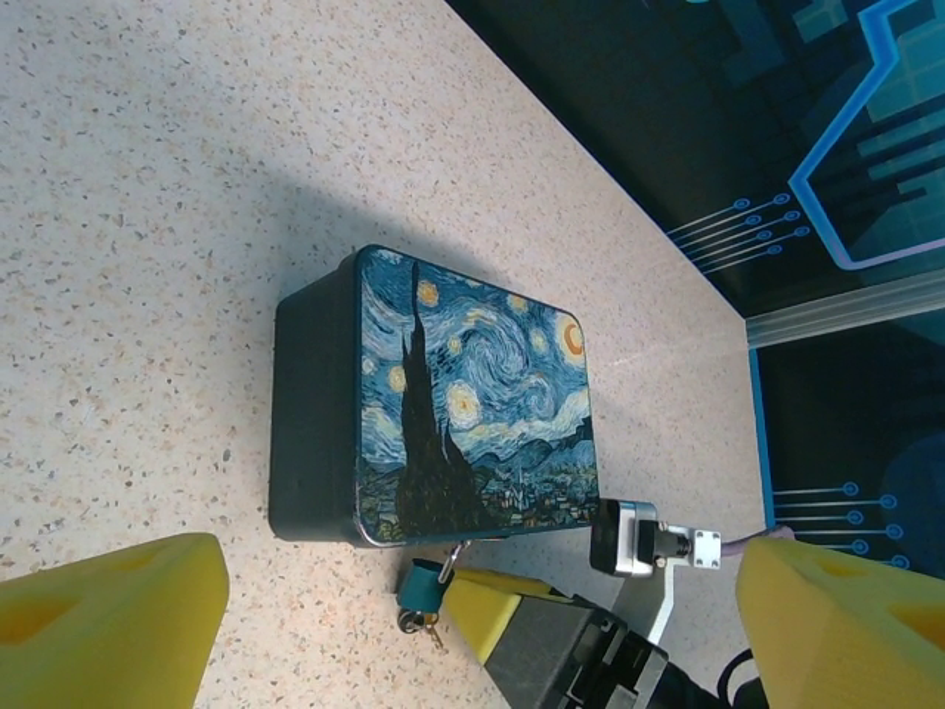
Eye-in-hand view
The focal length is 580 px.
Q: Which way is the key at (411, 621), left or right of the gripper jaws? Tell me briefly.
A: Left, judging by the image.
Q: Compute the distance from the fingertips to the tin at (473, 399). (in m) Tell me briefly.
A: The fingertips are 0.187 metres from the tin at (473, 399).
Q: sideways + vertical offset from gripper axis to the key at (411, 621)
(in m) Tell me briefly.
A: You'd move 0.037 metres left and 0.197 metres down.
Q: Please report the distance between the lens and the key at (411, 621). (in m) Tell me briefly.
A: I'd say 0.310 metres.
